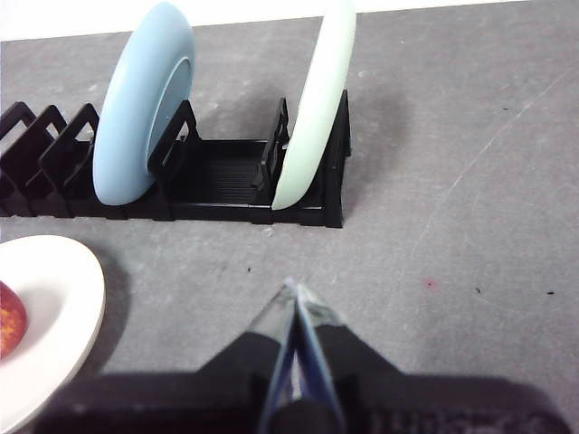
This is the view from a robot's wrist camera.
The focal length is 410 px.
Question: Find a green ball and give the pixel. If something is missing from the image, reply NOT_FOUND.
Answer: NOT_FOUND

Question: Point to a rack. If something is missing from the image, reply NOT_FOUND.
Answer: <225, 176>

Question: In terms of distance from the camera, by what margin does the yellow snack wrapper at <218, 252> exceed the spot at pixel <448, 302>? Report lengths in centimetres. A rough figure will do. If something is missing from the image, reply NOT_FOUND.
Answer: NOT_FOUND

